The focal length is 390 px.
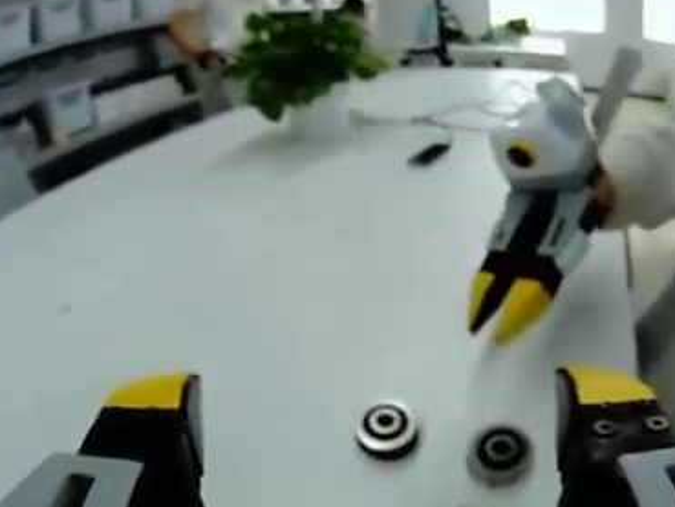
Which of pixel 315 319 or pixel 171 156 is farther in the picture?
pixel 171 156

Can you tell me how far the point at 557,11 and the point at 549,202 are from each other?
526.8 cm

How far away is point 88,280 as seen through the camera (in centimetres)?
45.7

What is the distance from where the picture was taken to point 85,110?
72.64 inches

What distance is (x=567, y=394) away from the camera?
0.095 meters

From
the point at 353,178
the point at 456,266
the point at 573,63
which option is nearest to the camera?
the point at 456,266

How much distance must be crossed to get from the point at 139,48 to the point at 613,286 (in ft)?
9.968

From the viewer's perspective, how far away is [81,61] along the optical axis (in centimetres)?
197.0

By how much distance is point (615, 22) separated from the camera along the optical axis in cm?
337.9

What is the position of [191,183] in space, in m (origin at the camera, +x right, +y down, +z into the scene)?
(-0.289, -0.128, 0.719)

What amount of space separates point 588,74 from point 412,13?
8.350ft

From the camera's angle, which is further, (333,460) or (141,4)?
(141,4)

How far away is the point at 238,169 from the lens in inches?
29.73

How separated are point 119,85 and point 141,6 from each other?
2.440ft

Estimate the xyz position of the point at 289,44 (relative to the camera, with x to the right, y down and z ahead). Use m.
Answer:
(-0.104, -0.415, 0.701)

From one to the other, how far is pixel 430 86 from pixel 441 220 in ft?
3.267

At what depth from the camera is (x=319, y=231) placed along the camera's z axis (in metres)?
0.507

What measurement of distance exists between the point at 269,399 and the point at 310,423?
0.133 feet

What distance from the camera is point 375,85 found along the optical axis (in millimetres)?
1415

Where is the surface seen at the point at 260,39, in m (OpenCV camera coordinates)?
(-0.175, -0.452, 0.735)

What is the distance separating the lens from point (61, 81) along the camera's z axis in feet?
6.242

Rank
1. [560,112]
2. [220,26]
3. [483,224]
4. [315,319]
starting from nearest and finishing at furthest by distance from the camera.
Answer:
[560,112], [315,319], [483,224], [220,26]

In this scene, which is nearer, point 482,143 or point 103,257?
point 103,257
